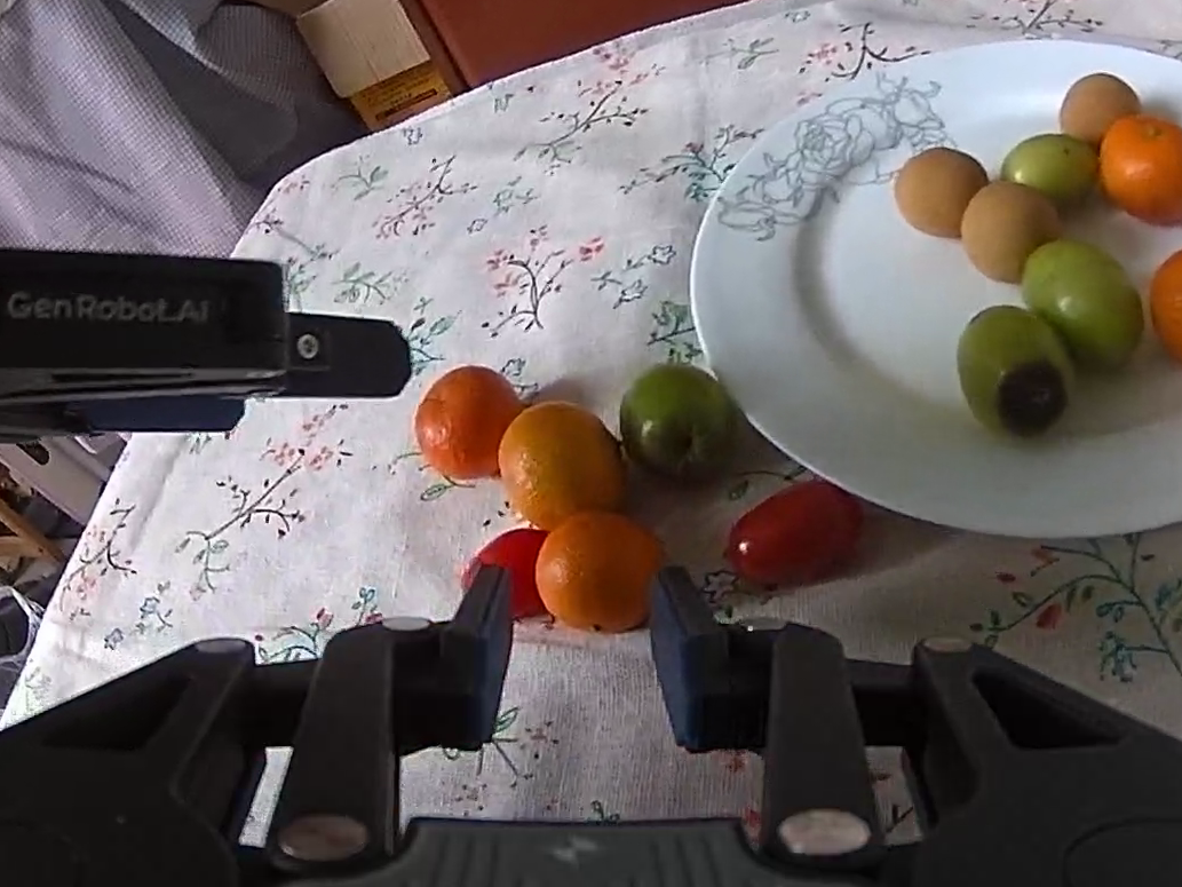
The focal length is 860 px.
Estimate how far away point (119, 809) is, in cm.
5.4
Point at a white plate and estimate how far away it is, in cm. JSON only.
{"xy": [827, 316], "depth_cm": 23.2}
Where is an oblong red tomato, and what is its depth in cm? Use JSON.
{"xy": [802, 533], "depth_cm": 18.1}
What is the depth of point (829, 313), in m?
0.233
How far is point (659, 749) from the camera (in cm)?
17.4
